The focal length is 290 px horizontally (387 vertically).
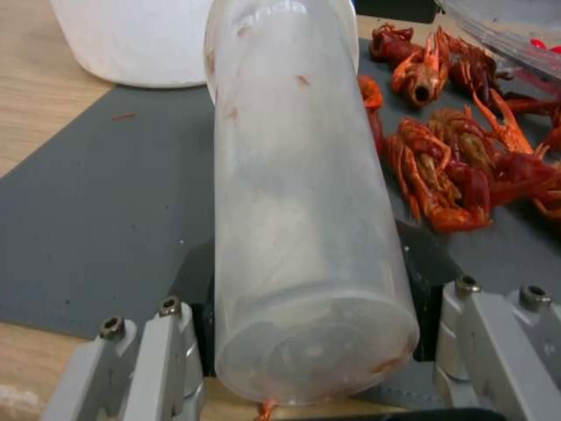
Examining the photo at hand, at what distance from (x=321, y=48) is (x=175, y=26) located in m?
0.159

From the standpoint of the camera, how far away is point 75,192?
0.163 m

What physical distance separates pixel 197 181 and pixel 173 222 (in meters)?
0.030

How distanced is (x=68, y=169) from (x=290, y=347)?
0.569ft

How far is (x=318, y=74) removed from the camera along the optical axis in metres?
0.102

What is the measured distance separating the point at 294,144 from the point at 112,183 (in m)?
0.133

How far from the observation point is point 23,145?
0.189m

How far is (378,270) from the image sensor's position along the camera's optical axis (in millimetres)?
76

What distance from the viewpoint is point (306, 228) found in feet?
0.251

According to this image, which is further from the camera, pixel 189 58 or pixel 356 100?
pixel 189 58

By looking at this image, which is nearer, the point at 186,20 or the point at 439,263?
the point at 439,263

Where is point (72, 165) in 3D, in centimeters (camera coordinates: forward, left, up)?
(17.7, 13.0, 2.3)

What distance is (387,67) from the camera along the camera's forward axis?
0.320m

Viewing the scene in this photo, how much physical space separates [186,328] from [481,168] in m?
0.179

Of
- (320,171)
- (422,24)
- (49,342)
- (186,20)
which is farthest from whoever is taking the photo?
(422,24)

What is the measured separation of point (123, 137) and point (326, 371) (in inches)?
7.34

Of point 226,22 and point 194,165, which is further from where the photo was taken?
point 194,165

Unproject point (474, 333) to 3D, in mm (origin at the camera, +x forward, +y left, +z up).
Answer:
(69, -48, -22)

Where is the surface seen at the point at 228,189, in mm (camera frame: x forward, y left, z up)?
(93, 17, 6)

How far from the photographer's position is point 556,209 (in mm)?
156

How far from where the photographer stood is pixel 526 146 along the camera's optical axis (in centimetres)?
19.9

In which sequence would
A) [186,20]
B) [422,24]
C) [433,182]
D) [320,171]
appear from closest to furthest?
1. [320,171]
2. [433,182]
3. [186,20]
4. [422,24]

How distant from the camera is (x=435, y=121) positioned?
19.2 cm
